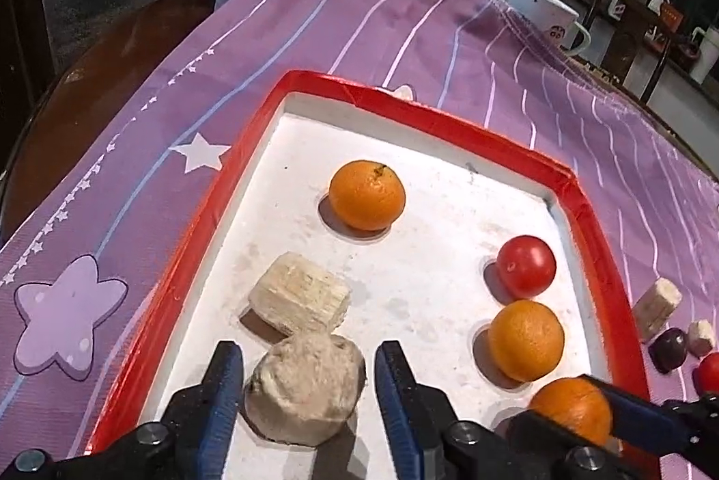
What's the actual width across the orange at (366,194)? 3.4 cm
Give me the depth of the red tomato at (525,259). 17.5 cm
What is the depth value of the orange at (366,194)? 18.0 cm
